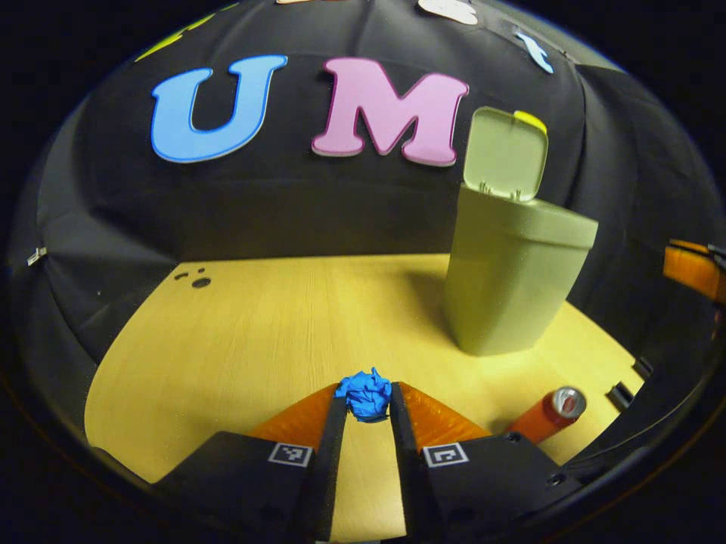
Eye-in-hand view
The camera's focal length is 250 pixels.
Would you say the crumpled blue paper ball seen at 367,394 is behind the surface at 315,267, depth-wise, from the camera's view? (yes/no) no
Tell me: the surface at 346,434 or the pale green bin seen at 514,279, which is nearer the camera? the surface at 346,434
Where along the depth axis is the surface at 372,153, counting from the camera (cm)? 48.0cm
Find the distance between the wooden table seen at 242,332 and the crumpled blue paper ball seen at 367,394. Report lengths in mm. 346mm
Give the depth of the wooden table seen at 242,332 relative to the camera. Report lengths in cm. 38.4cm
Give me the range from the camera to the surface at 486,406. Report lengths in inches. 10.2in
